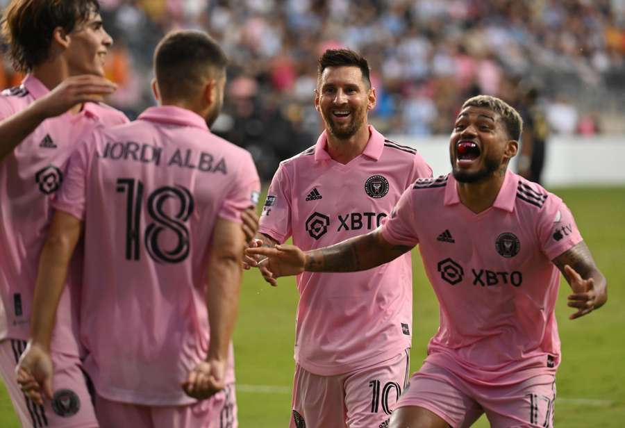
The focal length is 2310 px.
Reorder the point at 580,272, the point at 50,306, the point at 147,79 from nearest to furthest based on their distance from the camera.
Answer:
the point at 50,306, the point at 580,272, the point at 147,79

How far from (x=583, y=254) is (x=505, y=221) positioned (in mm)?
606

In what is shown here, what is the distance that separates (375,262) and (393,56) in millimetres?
48970

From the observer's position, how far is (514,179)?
468 inches

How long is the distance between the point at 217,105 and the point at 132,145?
49cm

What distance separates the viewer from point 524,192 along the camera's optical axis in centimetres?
1173

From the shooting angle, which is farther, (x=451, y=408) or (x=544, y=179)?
(x=544, y=179)

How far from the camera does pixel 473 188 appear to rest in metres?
11.9

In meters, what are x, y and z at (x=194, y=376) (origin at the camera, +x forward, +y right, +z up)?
(8.99, -0.46, -0.63)

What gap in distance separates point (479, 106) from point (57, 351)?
10.7 feet

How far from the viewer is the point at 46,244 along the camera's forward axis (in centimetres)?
923

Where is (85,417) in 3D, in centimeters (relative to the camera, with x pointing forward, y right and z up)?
(937, -92, -82)

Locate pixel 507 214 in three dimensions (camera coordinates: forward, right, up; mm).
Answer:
(11687, 988, -2)

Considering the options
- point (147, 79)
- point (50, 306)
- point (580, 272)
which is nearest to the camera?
point (50, 306)

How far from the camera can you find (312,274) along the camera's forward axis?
13.9 meters

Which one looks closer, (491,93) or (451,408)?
(451,408)

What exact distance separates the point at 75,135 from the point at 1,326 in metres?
0.89

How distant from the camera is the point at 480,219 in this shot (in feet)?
38.8

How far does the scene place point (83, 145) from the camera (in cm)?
945

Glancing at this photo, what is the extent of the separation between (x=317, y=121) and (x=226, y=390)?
46.4 metres

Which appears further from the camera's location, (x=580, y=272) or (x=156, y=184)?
(x=580, y=272)

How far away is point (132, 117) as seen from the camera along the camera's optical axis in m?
49.5

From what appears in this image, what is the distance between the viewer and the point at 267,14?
59781 mm
